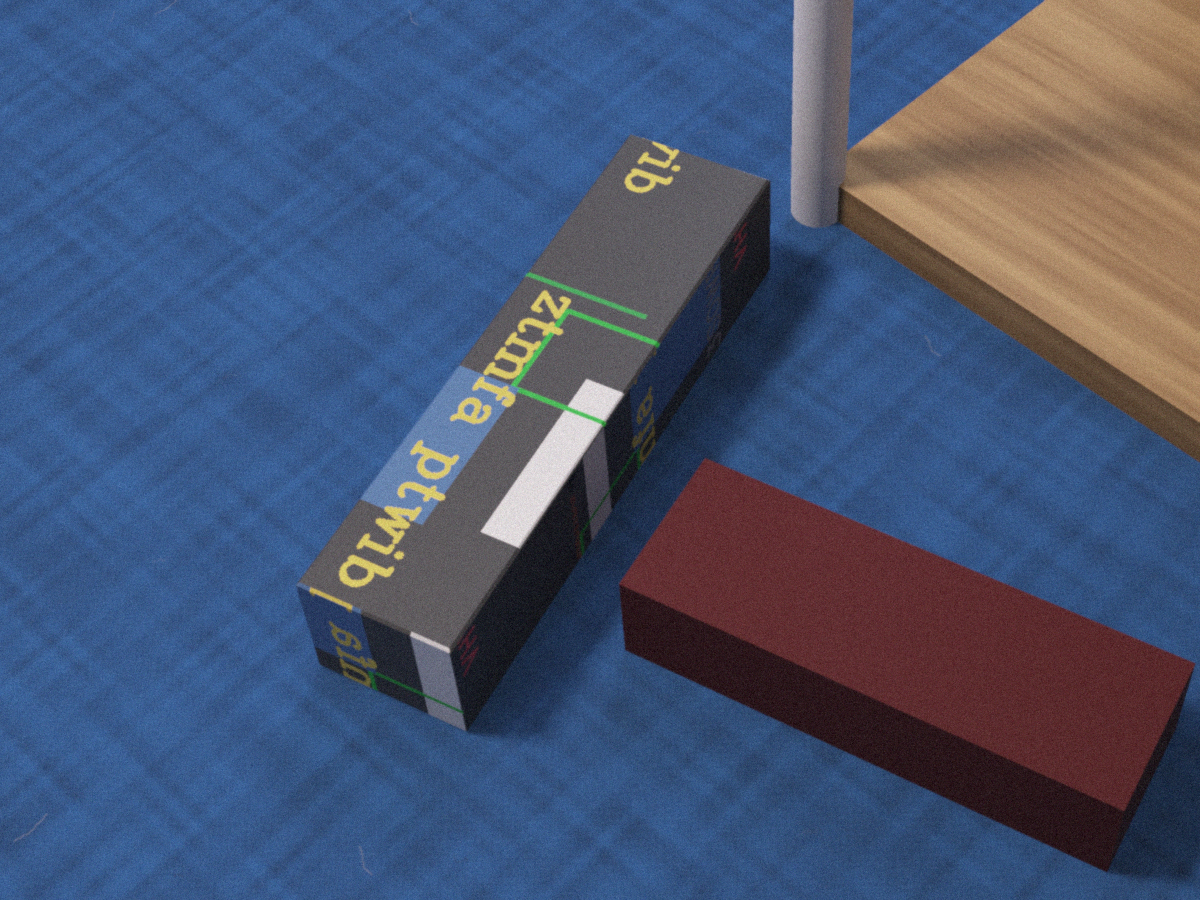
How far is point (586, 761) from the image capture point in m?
0.534

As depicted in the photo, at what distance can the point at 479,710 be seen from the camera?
1.781ft

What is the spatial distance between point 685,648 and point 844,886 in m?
0.071

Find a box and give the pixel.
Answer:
(538, 432)

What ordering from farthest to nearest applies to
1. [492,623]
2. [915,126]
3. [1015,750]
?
[915,126] > [492,623] > [1015,750]

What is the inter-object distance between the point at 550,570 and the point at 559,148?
171 mm

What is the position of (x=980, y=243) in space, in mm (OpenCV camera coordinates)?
(110, -60, 614)

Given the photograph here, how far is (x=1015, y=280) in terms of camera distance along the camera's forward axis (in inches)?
23.78

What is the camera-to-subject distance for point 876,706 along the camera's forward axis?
507mm

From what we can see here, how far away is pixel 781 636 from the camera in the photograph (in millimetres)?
517

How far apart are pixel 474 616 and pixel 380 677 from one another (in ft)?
0.130

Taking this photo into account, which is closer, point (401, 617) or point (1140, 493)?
point (401, 617)

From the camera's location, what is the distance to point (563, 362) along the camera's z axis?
565 mm

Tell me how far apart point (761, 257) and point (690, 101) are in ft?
0.271

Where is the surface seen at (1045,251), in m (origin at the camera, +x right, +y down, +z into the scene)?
(0.128, -0.057, 0.610)

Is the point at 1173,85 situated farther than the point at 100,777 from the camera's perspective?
Yes

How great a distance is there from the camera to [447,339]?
0.623 meters

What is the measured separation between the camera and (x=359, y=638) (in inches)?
20.90
